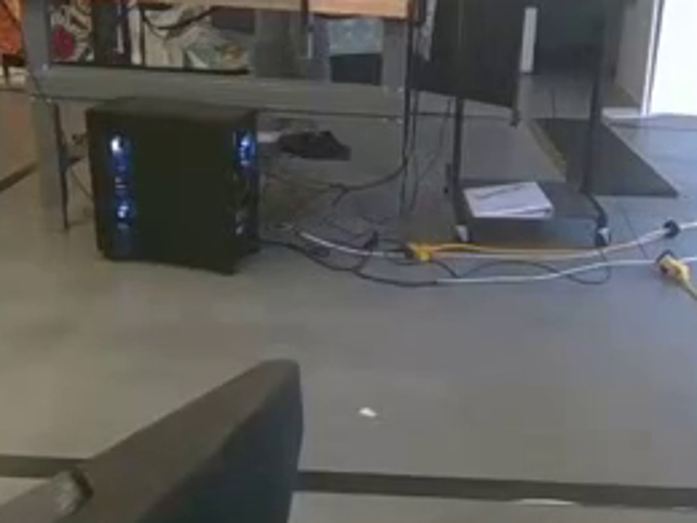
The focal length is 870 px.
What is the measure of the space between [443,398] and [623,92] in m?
3.489

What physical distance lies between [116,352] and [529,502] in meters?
1.129

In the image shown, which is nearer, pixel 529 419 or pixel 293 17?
pixel 529 419

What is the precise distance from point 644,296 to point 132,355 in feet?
4.933

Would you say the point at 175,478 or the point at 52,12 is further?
the point at 52,12

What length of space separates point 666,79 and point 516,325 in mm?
2964

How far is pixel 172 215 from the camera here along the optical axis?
2.793 metres

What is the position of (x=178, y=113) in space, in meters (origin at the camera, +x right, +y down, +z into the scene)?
(-0.487, -0.435, 2.685)

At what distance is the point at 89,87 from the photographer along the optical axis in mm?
2887

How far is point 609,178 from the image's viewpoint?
3.791 meters

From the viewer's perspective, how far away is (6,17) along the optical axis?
17.425 ft

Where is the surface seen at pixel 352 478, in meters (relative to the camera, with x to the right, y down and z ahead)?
(0.015, 0.443, 1.809)

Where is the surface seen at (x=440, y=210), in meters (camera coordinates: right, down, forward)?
(0.350, -0.188, 3.223)

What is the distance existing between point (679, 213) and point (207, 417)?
3.570 meters

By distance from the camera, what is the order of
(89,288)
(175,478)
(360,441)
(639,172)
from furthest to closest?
(639,172)
(89,288)
(360,441)
(175,478)

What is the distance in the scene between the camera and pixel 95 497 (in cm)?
7.4

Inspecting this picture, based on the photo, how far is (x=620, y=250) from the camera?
2999 millimetres

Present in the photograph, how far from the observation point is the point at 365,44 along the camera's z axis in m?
3.014

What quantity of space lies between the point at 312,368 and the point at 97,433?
524mm

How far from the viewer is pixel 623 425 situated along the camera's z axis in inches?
77.96

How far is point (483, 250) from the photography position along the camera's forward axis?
9.635 ft

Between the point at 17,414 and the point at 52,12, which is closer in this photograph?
the point at 17,414

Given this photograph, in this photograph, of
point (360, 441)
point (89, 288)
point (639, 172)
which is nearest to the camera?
point (360, 441)
